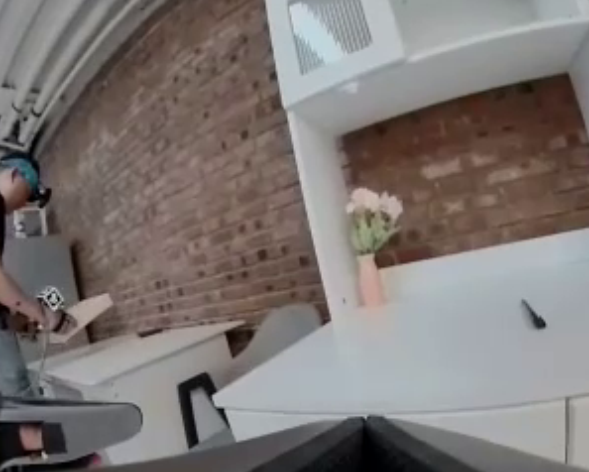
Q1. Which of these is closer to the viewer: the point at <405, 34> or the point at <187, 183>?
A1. The point at <405, 34>

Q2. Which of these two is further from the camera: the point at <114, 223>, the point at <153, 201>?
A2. The point at <114, 223>

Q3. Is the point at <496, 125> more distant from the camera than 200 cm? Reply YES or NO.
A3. NO

